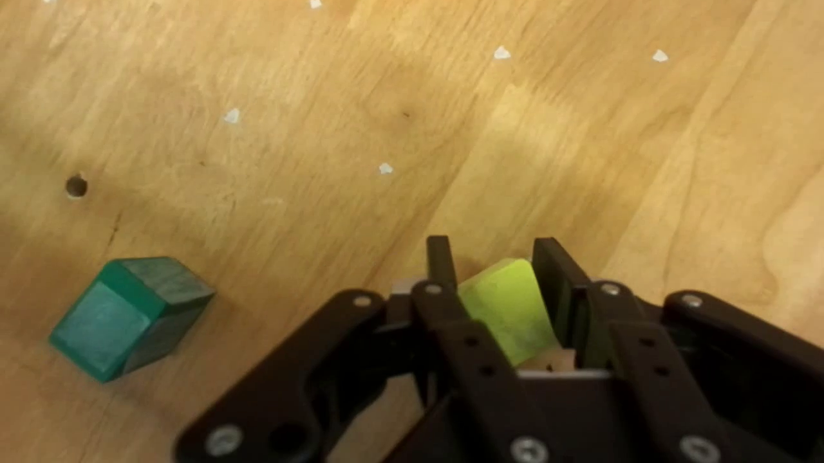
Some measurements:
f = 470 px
What depth does the camera see the dark green block at?
(1) 24.7 cm (2) 11.3 cm (3) 7.7 cm (4) 16.8 cm
(4)
Any idea how wide the dark green block is?
(1) 5.2 cm (2) 9.9 cm
(1)
